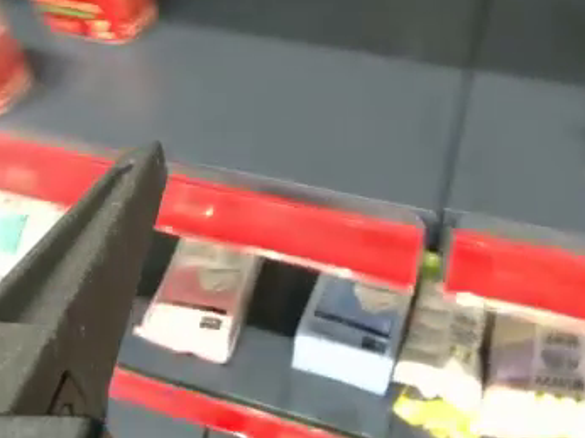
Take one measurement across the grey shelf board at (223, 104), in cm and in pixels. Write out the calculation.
Physical size ~ 29.2 cm
Edge pixels: (33, 72), (447, 142)
Size in the image = sqrt((447 - 33)**2 + (142 - 72)**2) = 420 px
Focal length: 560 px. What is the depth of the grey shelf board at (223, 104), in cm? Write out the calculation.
Depth = focal length * physical size / size in the image = 560 * 29.2 / 420 = 38.9 cm
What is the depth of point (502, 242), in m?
0.290
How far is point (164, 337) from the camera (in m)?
0.683
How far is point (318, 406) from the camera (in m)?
0.641
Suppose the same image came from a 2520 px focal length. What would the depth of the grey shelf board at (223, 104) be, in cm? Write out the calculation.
Depth = focal length * physical size / size in the image = 2520 * 29.2 / 420 = 175.2 cm
